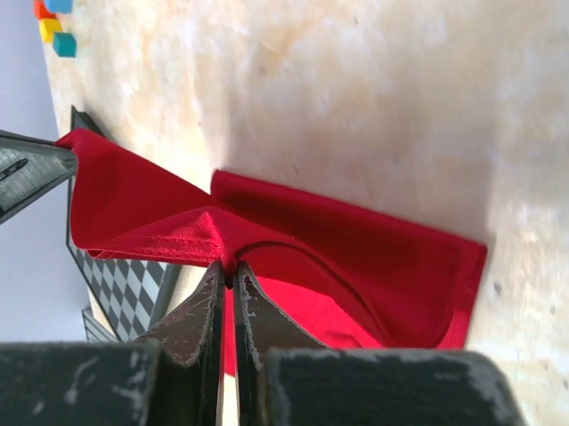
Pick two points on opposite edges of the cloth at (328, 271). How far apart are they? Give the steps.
Physical span: about 24.1 cm
Endpoints: (73, 199), (470, 312)
Span in the image = sqrt((470 - 73)^2 + (312 - 199)^2) = 413 px
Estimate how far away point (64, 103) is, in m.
0.665
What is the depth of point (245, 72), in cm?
32.4
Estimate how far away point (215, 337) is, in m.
0.078
